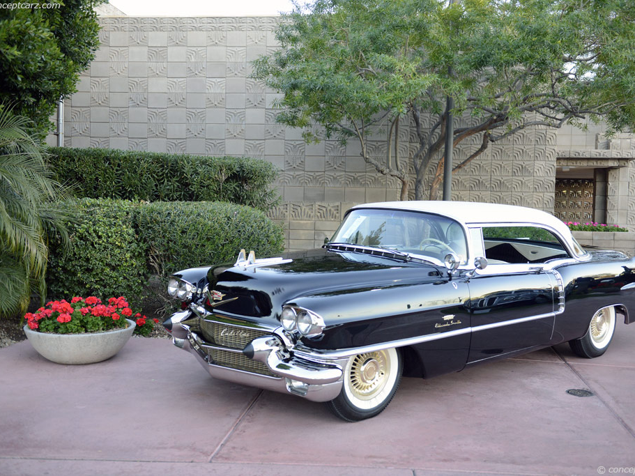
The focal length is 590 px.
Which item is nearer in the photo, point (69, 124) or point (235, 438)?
point (235, 438)

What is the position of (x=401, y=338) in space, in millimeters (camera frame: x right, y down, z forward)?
(588, 699, 4062)

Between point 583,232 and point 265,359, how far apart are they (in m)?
13.3

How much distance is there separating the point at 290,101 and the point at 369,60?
2016mm

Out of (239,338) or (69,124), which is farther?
(69,124)

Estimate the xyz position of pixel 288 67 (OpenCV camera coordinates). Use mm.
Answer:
(-652, -3795, 13072)

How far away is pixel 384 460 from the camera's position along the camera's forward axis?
137 inches

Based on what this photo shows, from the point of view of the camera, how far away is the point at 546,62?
9637 millimetres

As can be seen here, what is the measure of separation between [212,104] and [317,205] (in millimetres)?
3736

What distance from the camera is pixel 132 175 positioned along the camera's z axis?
10.1m

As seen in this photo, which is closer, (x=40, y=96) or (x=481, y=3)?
(x=40, y=96)

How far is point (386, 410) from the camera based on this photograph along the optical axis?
14.3ft

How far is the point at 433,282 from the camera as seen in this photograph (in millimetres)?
4403

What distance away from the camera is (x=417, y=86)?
31.8ft

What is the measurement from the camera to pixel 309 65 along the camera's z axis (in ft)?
34.7

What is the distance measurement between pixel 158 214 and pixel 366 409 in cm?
369

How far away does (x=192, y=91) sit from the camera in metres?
14.9

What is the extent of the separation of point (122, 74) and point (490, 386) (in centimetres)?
1319

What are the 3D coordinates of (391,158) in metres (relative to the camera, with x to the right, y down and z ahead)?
(1.84, -1.98, 14.53)

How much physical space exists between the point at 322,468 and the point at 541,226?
3338 millimetres

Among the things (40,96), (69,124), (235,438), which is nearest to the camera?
(235,438)

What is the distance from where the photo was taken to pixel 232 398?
4.56m

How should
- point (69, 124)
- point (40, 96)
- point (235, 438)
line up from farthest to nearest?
1. point (69, 124)
2. point (40, 96)
3. point (235, 438)
